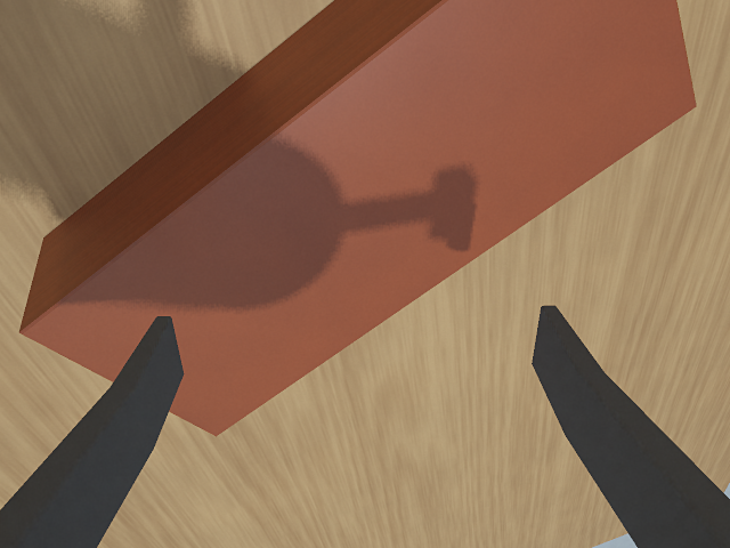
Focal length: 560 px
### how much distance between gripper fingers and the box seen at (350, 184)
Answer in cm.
5.2 centimeters

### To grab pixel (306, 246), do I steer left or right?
Left

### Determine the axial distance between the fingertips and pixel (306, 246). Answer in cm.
4.3 centimeters

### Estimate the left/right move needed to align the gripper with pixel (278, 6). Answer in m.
Left 0.025 meters

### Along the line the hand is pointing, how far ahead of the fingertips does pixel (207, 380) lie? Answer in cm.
4.3 centimeters

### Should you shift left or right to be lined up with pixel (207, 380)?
Left

